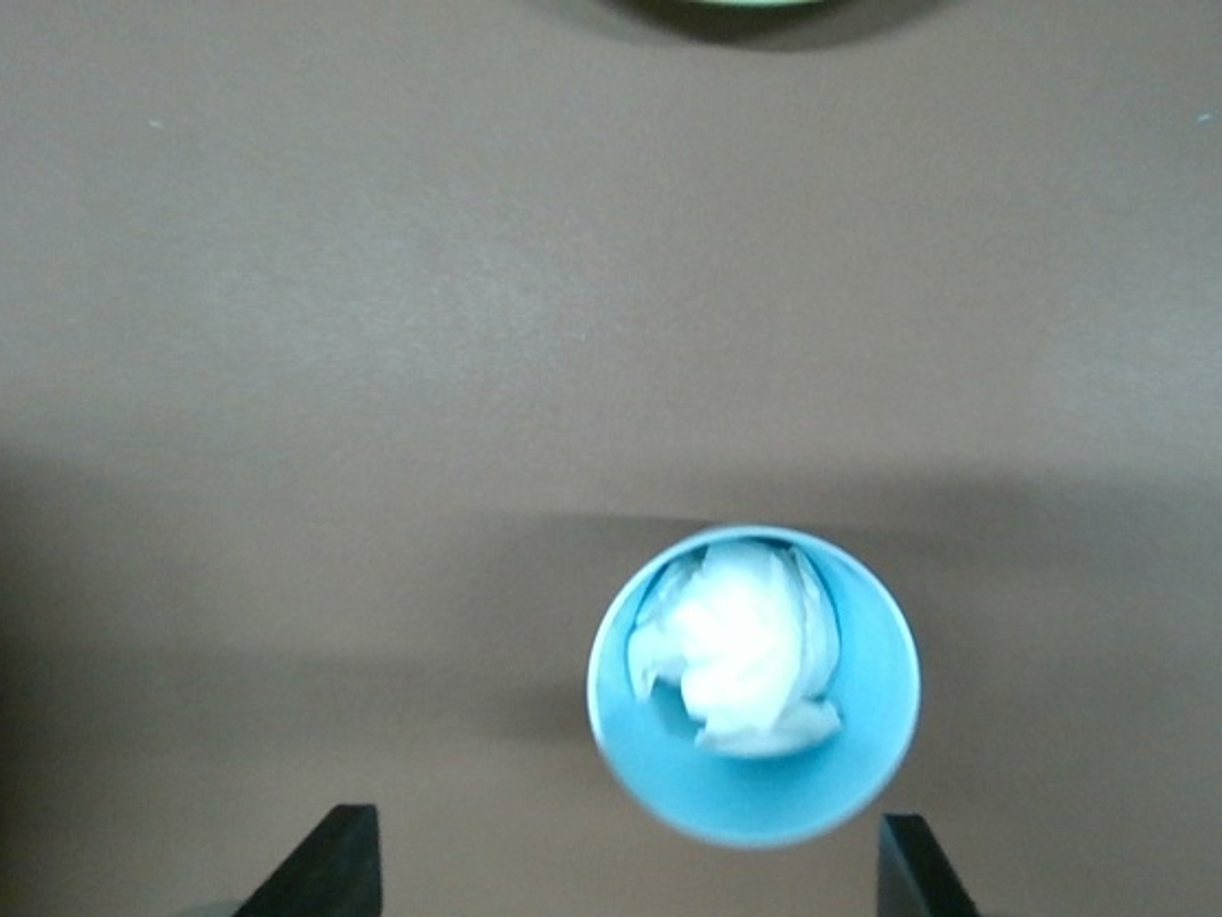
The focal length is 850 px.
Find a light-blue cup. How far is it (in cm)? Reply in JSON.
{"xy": [724, 801], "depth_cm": 21.7}
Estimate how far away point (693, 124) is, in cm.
25.4
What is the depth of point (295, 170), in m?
0.256
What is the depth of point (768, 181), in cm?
25.6
